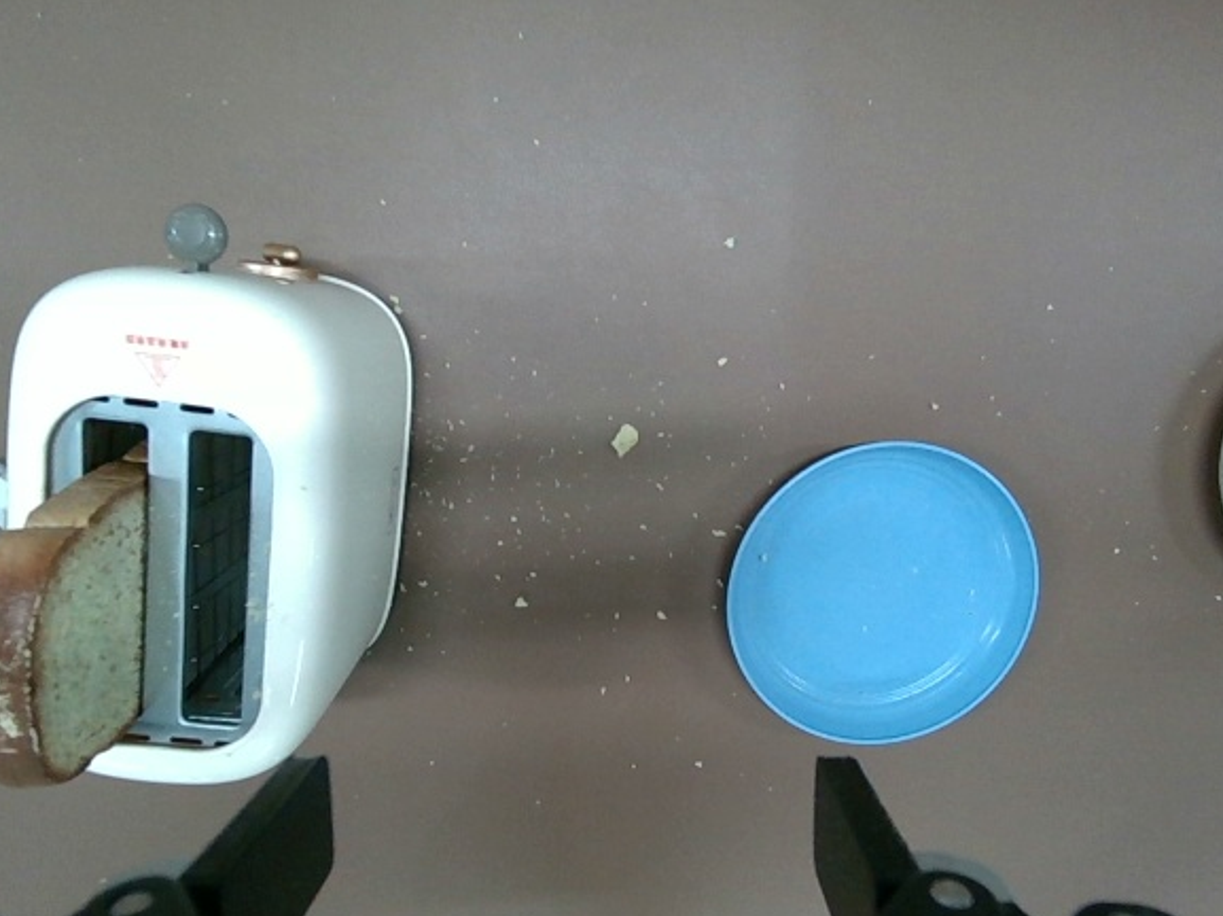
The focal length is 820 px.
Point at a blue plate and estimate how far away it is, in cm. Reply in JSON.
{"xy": [884, 592], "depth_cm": 53.2}
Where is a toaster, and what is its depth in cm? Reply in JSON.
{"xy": [304, 393], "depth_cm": 32.9}
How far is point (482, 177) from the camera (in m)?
0.470
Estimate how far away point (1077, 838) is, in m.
0.586
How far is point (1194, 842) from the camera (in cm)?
59.3
